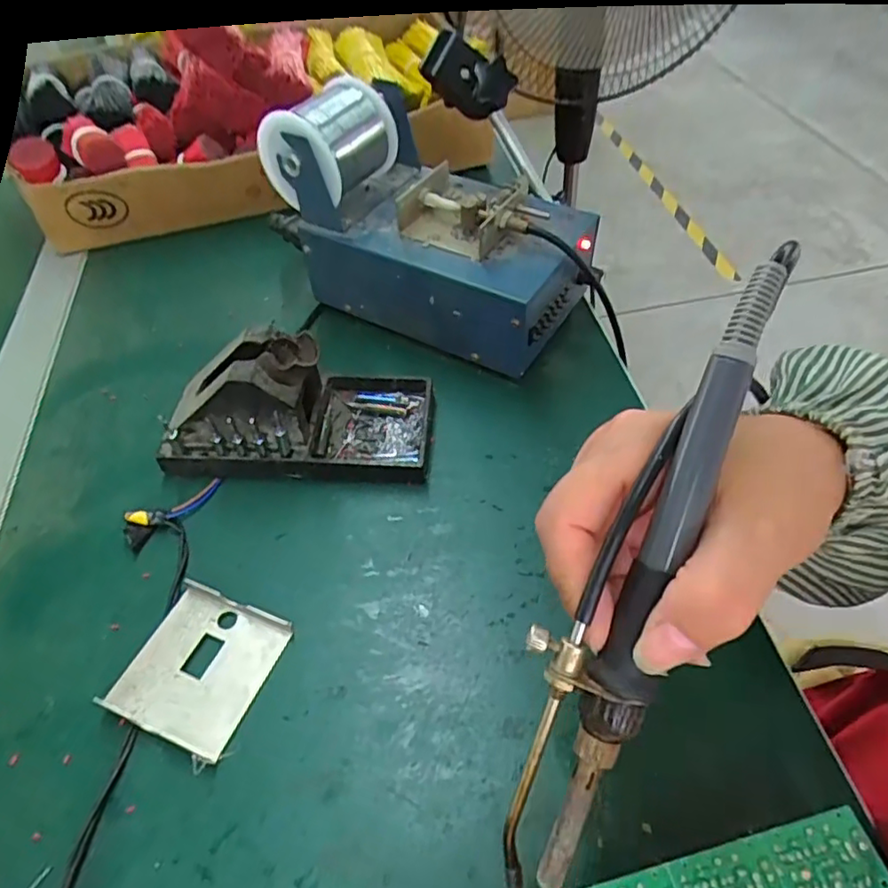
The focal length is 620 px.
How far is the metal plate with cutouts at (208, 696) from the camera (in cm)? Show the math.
Endpoints: (235, 601), (154, 735)
True size ≈ 7.7 cm
Size in pixels = √((235 − 154)² + (735 − 601)²) = 157 px
Distance from the camera = focal length × true size ÷ size in pixels = 620 × 7.7 ÷ 157 = 30.4 cm
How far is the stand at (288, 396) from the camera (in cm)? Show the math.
Endpoints: (177, 401), (434, 410)
True size ≈ 15.7 cm
Size in pixels = √((434 − 177)² + (410 − 401)²) = 257 px
Distance from the camera = focal length × true size ÷ size in pixels = 620 × 15.7 ÷ 257 = 37.9 cm
